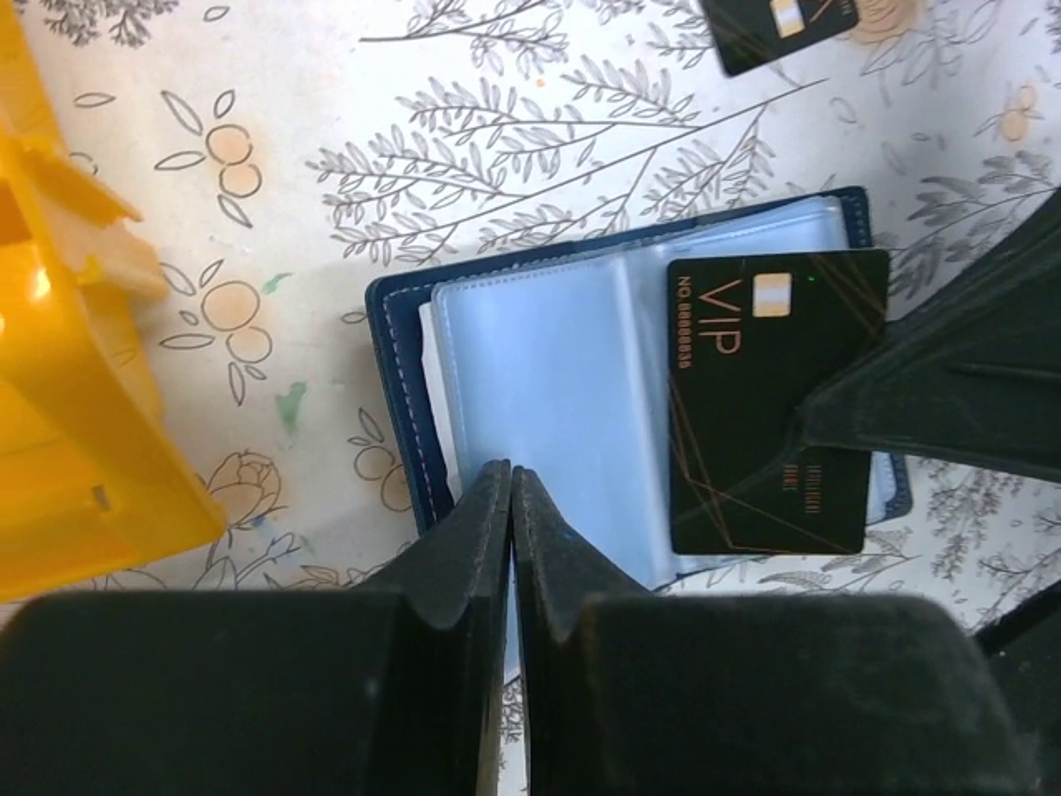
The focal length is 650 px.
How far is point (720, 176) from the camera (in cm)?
18.9
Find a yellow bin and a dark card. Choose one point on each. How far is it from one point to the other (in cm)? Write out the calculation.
Yellow bin: at (101, 496), depth: about 10.8 cm
Dark card: at (765, 327), depth: about 16.6 cm
Gap in the image plane: about 13.8 cm
Depth gap = 16.6 - 10.8 = 5.8 cm
Total distance = sqrt(gap in the image plane^2 + depth gap^2) = sqrt(13.8^2 + 5.8^2) = 15.0 cm
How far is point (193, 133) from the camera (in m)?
0.145
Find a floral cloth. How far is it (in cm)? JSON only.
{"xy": [307, 148], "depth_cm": 15.3}
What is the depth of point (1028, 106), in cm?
22.4
